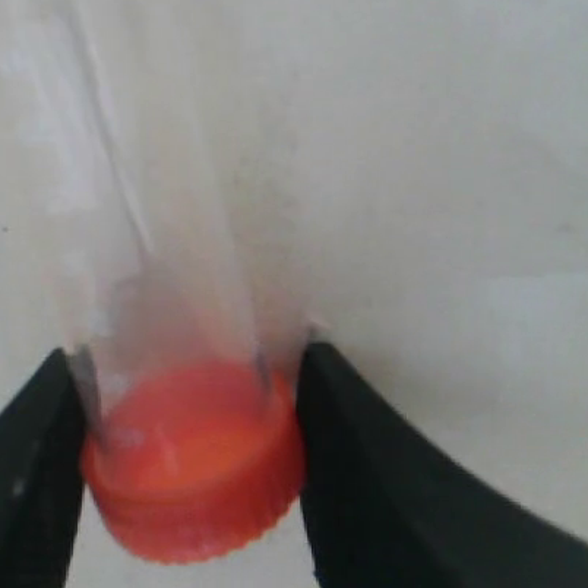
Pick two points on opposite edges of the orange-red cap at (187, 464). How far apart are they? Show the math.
Real span: about 3.1 cm
Edges: (89, 486), (301, 439)
Span in the image = sqrt((301 - 89)^2 + (486 - 439)^2) = 217 px
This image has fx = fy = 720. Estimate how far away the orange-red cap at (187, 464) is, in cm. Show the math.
Distance from the camera = focal length * real span / span in the image = 720 * 3.1 / 217 = 10.3 cm
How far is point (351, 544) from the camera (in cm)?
8.5
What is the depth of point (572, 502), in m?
0.120
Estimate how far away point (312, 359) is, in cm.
11.1
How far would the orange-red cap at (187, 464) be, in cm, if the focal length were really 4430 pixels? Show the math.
Distance from the camera = focal length * real span / span in the image = 4430 * 3.1 / 217 = 63.3 cm
